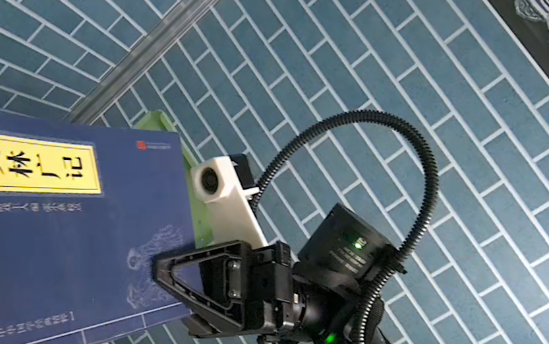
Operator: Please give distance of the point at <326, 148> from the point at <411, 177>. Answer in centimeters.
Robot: Around 14.4 cm.
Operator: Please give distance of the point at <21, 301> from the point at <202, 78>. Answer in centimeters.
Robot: Around 68.5 cm.
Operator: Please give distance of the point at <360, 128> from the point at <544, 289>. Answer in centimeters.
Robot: Around 36.3 cm.
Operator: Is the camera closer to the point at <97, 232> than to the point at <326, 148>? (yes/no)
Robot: Yes.
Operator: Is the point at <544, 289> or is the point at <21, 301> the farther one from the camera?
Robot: The point at <544, 289>.
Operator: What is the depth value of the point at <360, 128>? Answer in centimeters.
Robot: Around 80.8 cm.
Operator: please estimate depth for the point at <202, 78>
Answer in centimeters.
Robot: Around 84.8 cm.
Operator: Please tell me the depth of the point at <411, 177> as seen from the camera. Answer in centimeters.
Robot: Around 79.5 cm.
